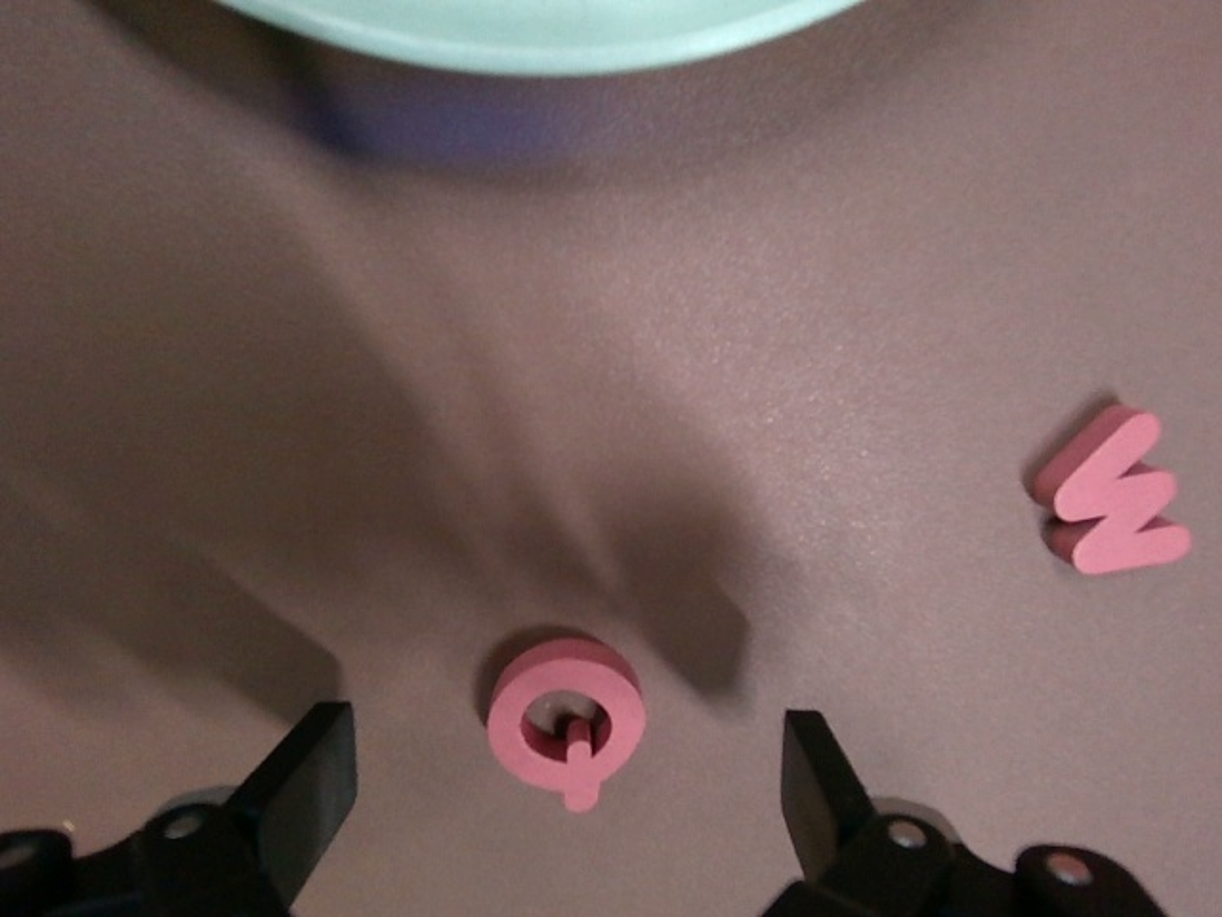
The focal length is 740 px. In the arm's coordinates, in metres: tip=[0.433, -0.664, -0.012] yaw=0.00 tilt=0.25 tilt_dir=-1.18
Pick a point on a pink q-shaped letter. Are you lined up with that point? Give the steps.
Pink q-shaped letter: pixel (568, 717)
Where the gripper would land: (570, 746)
Error right in the image ≈ 0.000 m
Error up in the image ≈ 0.011 m
Image right, in the arm's axes = (cos(yaw), sin(yaw)) = (cos(0.00), sin(0.00)) = (1.000, 0.000)
Image up, in the arm's axes = (-sin(yaw), cos(yaw)) = (0.000, 1.000)
Move = error right × image right + error up × image up = 0.000 × (1.000, 0.000) + 0.011 × (0.000, 1.000) = (0.000, 0.011) m
New position = tip + move = (0.433, -0.664) + (0.000, 0.011) = (0.433, -0.653) m
Length of the move = √(0.000² + 0.011²) = 0.011 m
Lined up (within 0.02 m)? 0.011 < 0.02, so yes
